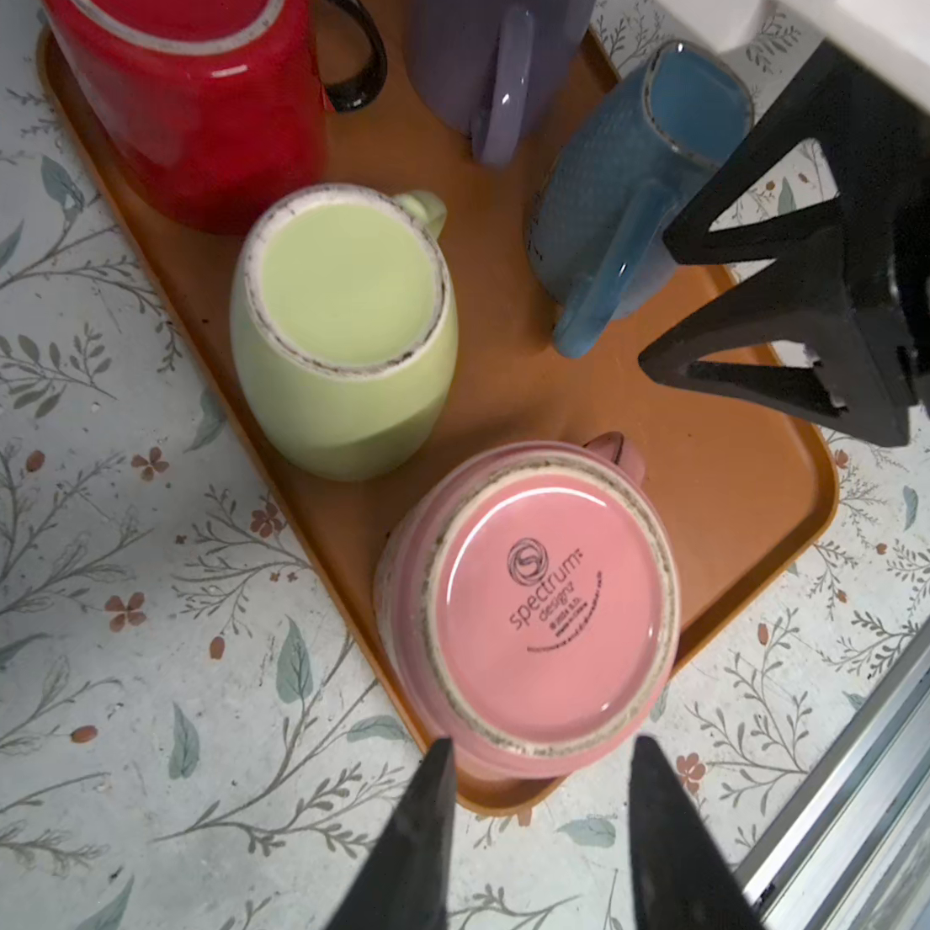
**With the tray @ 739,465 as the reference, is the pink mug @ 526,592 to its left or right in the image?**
left

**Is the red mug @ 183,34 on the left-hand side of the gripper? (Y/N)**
Y

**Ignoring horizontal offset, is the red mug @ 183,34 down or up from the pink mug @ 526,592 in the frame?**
up

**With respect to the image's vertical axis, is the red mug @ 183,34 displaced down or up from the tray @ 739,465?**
up

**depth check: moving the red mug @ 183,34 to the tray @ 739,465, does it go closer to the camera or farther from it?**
farther

